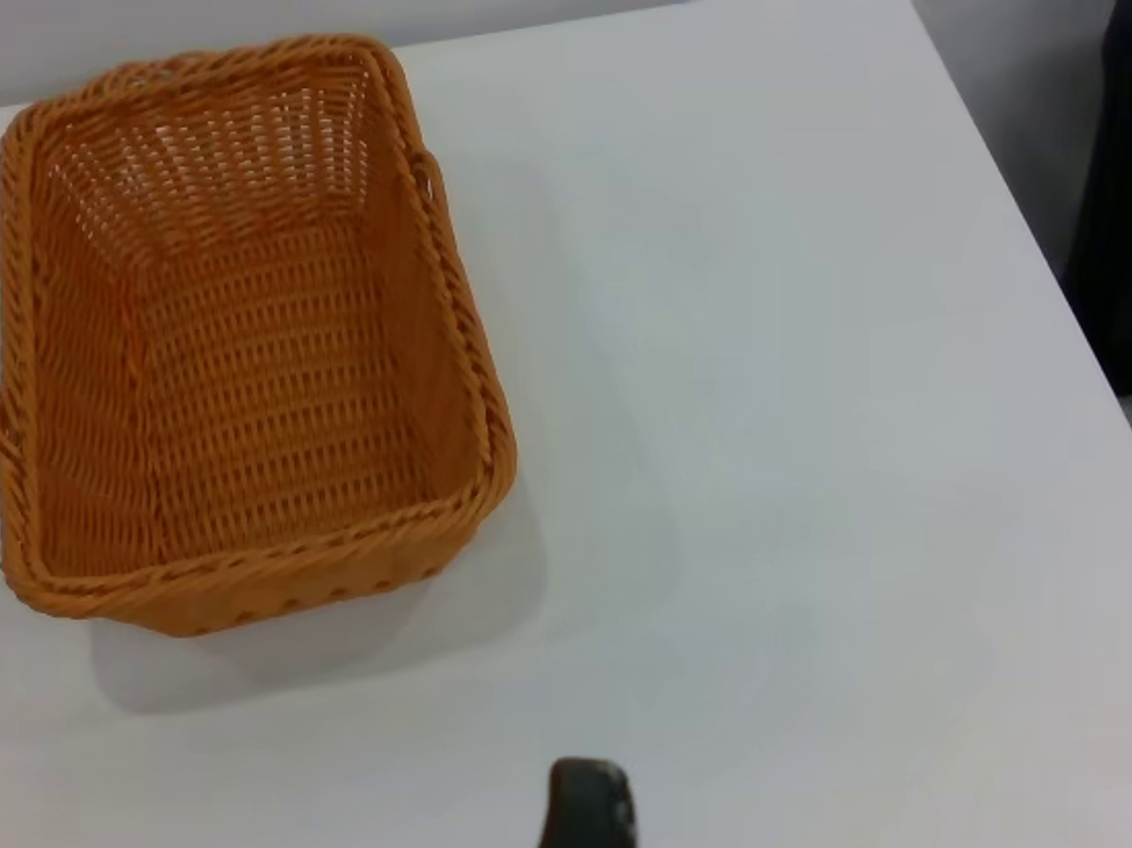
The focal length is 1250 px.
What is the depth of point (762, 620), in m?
0.52
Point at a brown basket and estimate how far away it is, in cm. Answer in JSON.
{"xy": [250, 427], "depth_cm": 59.5}
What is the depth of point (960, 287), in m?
0.61
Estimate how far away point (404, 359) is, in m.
0.60
